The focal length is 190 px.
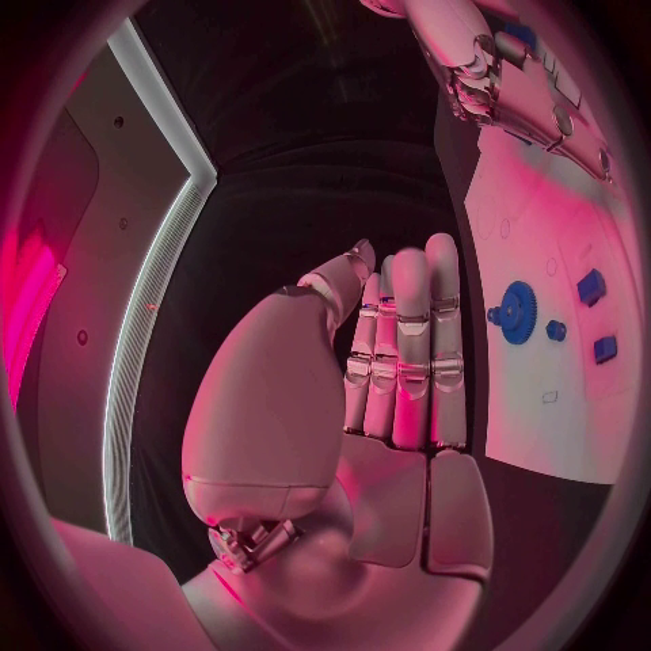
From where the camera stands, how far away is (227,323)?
76.8 cm

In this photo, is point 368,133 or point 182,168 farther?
point 182,168

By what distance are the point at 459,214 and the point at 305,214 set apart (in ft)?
2.113

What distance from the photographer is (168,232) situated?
1151mm

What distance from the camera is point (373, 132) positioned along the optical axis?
82.0 centimetres

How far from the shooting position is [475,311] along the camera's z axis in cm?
27.4

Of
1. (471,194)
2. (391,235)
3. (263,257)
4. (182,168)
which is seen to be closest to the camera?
(471,194)

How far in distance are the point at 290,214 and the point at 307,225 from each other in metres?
0.138

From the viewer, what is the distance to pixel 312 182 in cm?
85.5

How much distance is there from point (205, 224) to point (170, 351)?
33.58 inches

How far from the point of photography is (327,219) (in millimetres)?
735

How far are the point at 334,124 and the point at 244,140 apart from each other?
0.886 meters

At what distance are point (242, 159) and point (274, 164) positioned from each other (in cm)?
59.7

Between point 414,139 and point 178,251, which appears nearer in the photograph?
point 414,139

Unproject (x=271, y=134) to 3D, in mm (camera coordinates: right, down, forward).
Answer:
(-438, -1194, 1106)

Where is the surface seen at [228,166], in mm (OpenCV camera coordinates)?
(-1012, -1297, 1442)

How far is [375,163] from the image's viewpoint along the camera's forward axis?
750mm

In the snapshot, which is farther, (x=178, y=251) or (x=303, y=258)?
(x=178, y=251)

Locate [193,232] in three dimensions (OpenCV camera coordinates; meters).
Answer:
(-1.169, -0.642, 1.265)

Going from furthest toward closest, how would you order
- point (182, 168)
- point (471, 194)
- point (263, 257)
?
point (182, 168) → point (263, 257) → point (471, 194)

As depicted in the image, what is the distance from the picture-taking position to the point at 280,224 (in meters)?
0.836

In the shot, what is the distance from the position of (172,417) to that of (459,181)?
139.0 centimetres

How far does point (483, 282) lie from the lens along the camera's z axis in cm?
24.1
